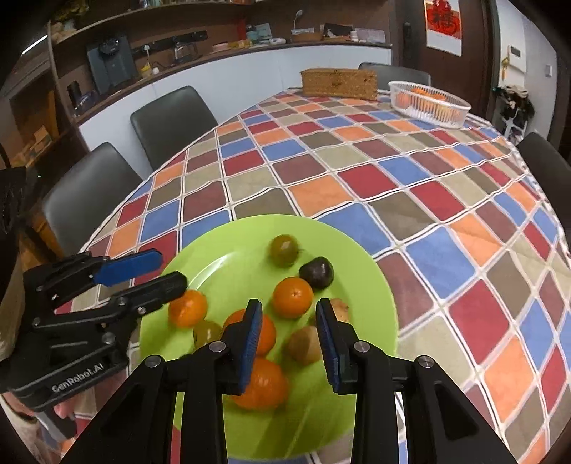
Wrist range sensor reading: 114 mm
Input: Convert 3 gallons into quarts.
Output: 12 quarts
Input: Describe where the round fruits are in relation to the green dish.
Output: The round fruits are in the green dish.
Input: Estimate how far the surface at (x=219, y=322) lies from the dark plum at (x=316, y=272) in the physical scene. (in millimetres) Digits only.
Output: 94
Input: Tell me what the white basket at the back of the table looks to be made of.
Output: The white basket looks like it is made of plastic.
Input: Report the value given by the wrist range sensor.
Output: The wrist range sensor reads 114 mm.
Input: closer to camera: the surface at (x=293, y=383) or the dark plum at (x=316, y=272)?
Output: surface at (x=293, y=383)
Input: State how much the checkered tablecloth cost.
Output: I can't tell what the tablecloth cost from a photo.
